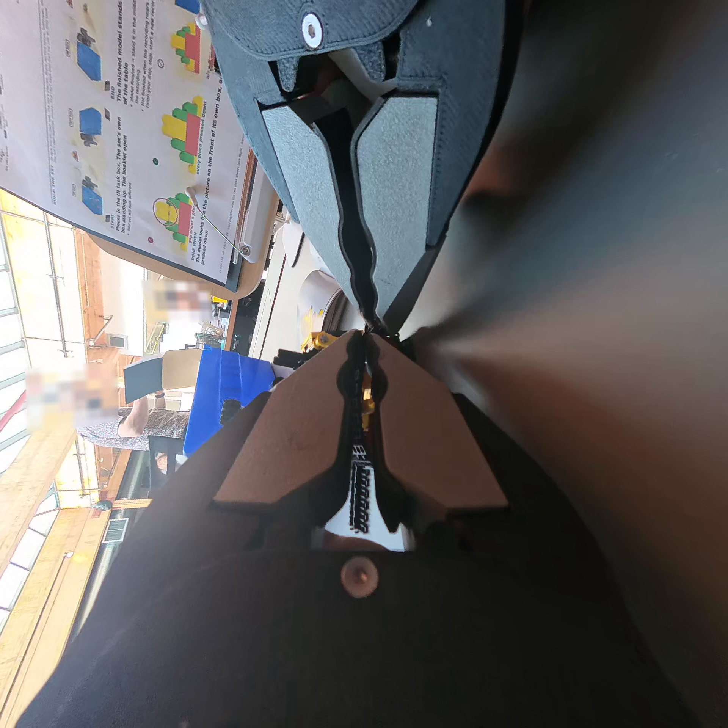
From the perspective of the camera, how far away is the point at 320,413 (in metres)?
0.087

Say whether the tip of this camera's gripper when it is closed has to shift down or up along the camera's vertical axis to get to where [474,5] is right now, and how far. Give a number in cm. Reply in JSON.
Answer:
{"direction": "up", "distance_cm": 5.8}

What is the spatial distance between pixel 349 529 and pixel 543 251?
0.175 m

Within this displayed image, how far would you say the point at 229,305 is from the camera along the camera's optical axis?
189.5 centimetres

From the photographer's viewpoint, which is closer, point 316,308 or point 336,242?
point 336,242

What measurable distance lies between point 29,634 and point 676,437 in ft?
24.896

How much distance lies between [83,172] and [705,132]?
0.524 meters

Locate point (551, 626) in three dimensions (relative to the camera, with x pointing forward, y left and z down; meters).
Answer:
(0.045, -0.027, 0.038)

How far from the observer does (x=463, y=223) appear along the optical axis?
0.462 feet

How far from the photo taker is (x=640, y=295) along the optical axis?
0.079 meters

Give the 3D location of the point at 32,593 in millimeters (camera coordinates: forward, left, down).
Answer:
(4700, 5096, 3538)

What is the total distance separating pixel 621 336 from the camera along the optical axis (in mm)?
81

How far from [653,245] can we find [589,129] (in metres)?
0.047

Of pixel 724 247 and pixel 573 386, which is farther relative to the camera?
pixel 573 386

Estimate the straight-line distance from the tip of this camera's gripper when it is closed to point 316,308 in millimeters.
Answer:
133

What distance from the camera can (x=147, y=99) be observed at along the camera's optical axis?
0.317m

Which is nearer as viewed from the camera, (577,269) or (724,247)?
(724,247)

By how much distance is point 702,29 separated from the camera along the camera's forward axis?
7.4 centimetres

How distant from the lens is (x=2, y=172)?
39.2 centimetres

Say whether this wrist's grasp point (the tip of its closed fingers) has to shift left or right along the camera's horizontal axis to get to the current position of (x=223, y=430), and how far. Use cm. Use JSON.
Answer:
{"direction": "left", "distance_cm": 3.7}

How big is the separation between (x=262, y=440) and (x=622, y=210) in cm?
11.6

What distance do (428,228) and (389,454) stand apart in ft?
0.240

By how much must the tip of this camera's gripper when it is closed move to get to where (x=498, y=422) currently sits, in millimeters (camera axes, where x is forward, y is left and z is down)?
(-42, -49, 36)

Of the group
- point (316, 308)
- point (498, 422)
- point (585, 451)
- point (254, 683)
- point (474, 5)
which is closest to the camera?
point (254, 683)

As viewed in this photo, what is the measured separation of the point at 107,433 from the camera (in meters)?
1.951

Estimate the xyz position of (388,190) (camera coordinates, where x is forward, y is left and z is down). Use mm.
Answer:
(98, -8, -56)

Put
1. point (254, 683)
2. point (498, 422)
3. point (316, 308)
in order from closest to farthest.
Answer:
point (254, 683) → point (498, 422) → point (316, 308)
